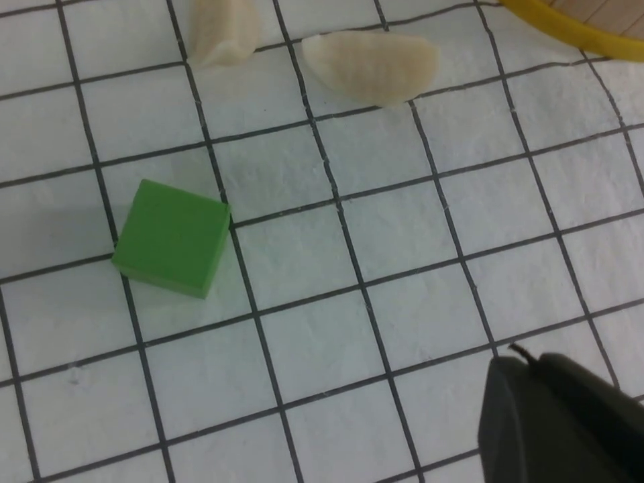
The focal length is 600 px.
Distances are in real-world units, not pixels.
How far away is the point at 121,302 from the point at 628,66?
0.938 feet

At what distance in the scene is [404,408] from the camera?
26.4 centimetres

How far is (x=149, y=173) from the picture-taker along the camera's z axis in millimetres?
266

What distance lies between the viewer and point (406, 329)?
272 millimetres

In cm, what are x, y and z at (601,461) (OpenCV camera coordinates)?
(3.9, 3.1, 8.6)

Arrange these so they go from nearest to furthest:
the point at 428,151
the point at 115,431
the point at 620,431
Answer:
the point at 620,431 → the point at 115,431 → the point at 428,151

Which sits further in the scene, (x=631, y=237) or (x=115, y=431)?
(x=631, y=237)

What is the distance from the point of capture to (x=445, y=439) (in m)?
0.264

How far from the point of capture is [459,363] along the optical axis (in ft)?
0.897

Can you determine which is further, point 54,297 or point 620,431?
point 54,297

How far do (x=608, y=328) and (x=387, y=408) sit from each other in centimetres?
11.3

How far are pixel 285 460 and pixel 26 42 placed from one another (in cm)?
21.6

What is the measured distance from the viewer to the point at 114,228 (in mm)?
257

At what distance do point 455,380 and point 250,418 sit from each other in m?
0.092

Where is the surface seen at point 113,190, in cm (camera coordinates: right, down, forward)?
(-9.1, -2.2, 26.1)

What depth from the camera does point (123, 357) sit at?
246 mm

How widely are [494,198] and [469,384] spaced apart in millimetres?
90

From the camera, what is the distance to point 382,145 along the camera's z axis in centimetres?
29.2

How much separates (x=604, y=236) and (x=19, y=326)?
0.269m

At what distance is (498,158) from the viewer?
0.303 metres

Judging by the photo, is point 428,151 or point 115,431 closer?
point 115,431

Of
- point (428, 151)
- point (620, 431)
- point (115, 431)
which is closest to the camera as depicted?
point (620, 431)

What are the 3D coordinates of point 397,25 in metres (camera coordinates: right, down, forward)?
(0.038, -0.109, 0.309)
